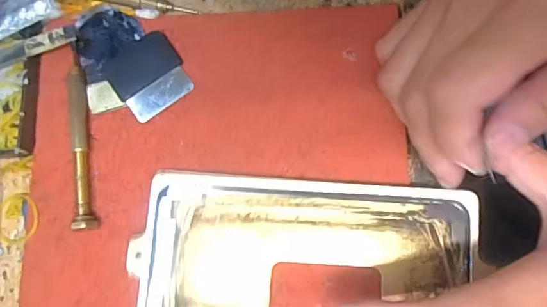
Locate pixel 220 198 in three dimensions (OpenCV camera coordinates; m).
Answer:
(-0.027, 0.023, 0.240)

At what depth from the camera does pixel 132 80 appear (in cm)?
25.7

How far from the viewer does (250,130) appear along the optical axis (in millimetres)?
249

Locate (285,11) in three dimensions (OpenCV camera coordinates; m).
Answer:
(0.007, -0.079, 0.261)

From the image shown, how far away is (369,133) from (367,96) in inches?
0.78

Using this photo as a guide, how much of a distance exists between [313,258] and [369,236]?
0.097ft

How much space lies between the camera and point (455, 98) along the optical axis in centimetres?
17.1

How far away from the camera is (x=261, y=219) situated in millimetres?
238

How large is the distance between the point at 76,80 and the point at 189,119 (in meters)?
0.066

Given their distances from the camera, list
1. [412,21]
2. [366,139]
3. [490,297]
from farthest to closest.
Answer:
[366,139]
[412,21]
[490,297]

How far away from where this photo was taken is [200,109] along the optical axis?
0.833ft

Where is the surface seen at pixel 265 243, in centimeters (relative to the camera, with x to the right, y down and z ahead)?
(-0.4, 4.5, 23.6)

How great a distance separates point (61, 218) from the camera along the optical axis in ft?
0.816

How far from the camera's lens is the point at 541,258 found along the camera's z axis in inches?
7.42

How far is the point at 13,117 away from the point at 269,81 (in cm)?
14.2

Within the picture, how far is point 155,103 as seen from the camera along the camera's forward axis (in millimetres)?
254

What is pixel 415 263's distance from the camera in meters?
0.227

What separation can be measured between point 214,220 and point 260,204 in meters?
0.025

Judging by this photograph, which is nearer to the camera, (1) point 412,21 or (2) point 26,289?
(1) point 412,21

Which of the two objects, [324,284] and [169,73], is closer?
[324,284]

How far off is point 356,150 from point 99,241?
141 mm

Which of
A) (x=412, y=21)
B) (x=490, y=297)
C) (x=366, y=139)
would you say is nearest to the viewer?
(x=490, y=297)
